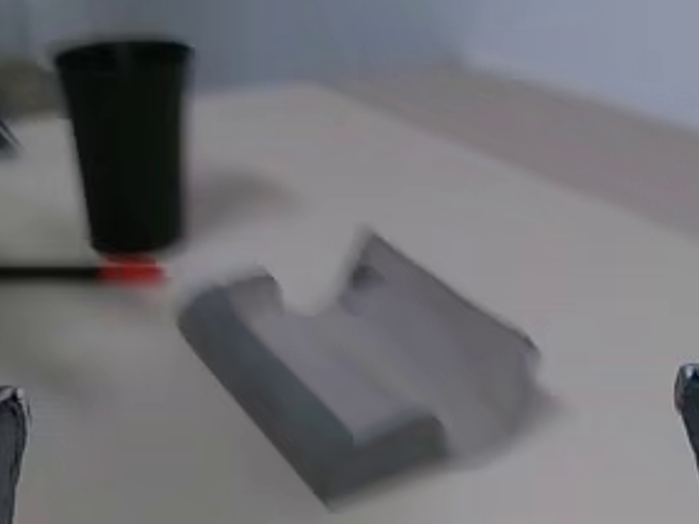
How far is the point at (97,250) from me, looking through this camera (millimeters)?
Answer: I'd say 574 mm.
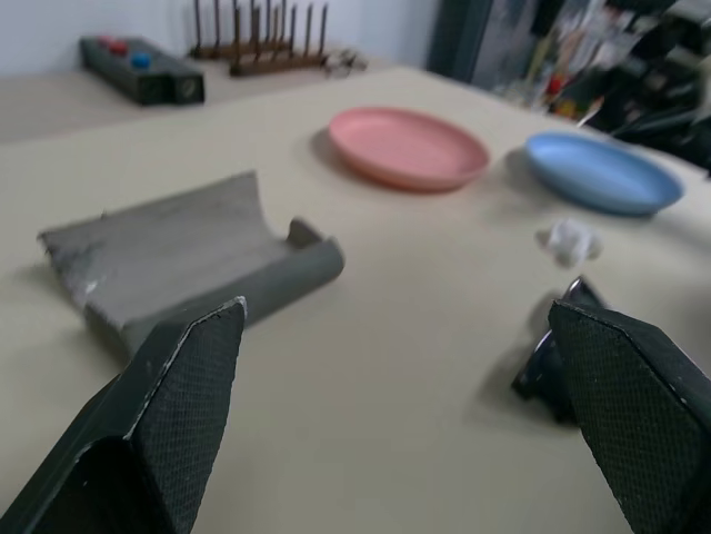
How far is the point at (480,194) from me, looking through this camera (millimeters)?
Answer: I'd say 473 mm.
